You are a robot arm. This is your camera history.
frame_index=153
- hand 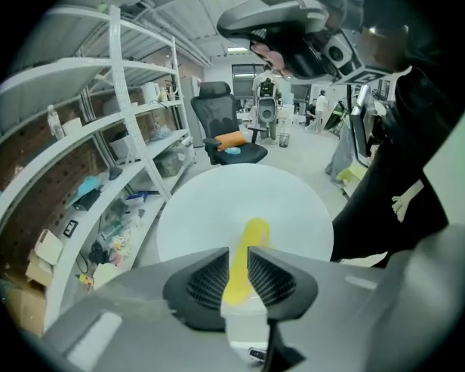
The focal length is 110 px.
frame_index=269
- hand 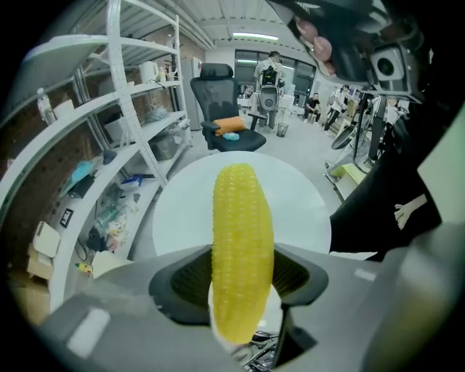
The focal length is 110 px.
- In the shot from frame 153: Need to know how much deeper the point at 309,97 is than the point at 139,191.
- about 95.5 inches
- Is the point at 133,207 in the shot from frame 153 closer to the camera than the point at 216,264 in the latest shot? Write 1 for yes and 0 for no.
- 0
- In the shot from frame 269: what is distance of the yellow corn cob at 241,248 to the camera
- about 3.4 inches
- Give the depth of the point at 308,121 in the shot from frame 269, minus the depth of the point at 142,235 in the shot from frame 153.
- 94.1 inches
